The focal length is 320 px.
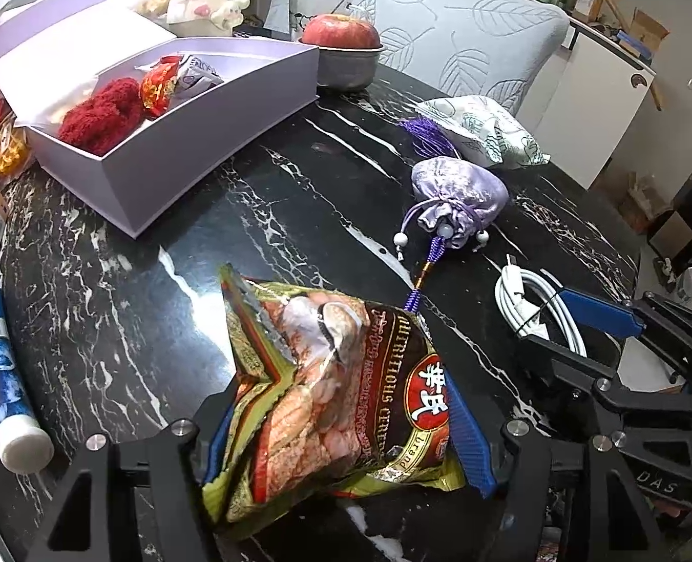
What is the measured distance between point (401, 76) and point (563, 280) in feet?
1.10

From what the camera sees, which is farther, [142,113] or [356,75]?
[356,75]

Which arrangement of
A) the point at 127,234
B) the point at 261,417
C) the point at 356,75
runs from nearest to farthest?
1. the point at 261,417
2. the point at 127,234
3. the point at 356,75

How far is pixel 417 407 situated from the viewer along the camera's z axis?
0.326 feet

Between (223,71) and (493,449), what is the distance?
1.328 ft

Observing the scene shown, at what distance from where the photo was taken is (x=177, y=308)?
14.0cm

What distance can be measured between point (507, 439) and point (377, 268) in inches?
4.43

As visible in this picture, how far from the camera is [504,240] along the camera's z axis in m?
0.19

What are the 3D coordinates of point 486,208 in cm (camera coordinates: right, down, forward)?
(8.2, -4.2, 16.9)

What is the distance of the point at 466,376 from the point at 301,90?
0.861 ft

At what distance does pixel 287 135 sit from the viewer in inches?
9.11

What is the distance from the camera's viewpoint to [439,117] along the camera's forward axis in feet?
0.73

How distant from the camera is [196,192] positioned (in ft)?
0.61

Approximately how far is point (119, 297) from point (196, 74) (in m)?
0.23

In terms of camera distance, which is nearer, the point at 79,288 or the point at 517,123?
the point at 79,288

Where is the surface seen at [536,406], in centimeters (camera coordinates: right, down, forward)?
(9.7, 6.4, 13.0)

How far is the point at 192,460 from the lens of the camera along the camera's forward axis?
0.06 meters

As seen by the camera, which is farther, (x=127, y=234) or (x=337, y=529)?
(x=127, y=234)

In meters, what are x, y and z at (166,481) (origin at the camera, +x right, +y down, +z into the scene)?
(-0.041, 0.046, 0.053)

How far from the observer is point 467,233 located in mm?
162

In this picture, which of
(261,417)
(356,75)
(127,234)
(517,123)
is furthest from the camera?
(356,75)

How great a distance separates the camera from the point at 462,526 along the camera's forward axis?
0.10 meters

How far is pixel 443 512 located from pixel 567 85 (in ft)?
5.35
